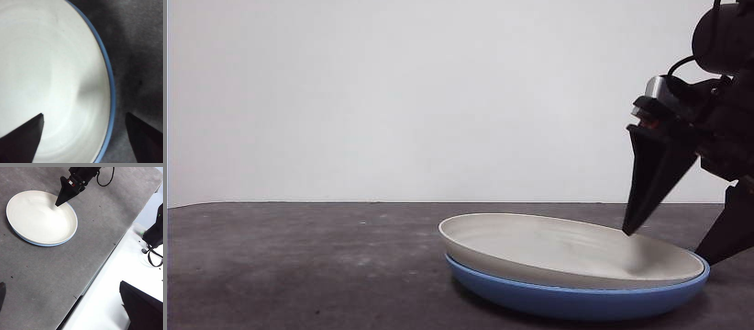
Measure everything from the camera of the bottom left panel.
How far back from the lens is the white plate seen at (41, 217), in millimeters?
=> 466 mm
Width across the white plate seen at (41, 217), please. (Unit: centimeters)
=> 20.4 cm
